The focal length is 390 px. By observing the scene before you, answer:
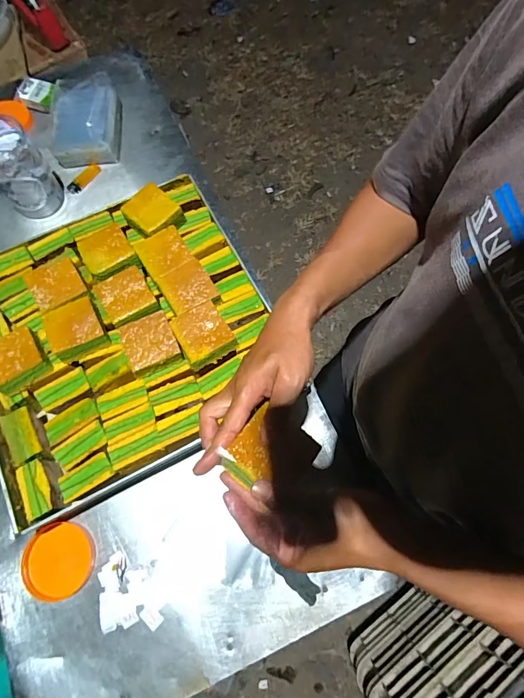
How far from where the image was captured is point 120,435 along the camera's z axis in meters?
0.548

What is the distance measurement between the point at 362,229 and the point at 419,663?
0.883 meters

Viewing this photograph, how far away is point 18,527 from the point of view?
0.519 metres

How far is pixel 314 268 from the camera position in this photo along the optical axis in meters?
0.390

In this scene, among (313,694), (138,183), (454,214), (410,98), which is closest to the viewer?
(454,214)

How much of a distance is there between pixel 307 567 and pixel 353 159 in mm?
1846

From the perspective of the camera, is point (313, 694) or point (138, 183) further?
point (313, 694)

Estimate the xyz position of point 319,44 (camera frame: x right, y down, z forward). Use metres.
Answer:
(0.301, -1.596, 2.049)

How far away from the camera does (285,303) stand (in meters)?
0.386

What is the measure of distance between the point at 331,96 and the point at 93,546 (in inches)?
84.07

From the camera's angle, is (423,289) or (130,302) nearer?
(423,289)

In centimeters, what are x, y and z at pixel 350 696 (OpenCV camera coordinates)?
(26.3, 103.3, 116.2)

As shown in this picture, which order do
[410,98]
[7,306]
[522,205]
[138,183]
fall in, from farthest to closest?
1. [410,98]
2. [138,183]
3. [7,306]
4. [522,205]

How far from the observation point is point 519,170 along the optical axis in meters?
0.228

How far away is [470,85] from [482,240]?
0.118 m

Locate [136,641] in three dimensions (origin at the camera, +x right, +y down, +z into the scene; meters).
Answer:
(-0.170, 0.395, 0.528)

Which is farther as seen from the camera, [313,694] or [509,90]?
[313,694]

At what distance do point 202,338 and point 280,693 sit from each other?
121.8 centimetres

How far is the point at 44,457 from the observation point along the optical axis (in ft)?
1.850

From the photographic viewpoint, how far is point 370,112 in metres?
1.854

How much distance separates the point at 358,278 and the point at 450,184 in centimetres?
15.2

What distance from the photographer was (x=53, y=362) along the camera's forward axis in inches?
22.77

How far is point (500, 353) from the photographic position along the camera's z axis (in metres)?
0.261
